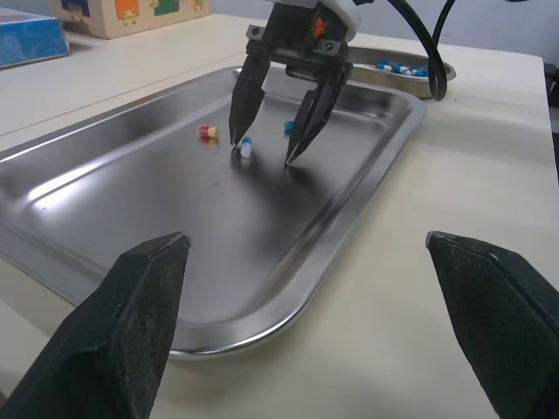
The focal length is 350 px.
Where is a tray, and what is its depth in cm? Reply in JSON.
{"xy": [128, 176], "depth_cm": 23.4}
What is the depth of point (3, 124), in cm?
29.6
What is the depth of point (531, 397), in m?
0.062
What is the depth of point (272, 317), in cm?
12.1
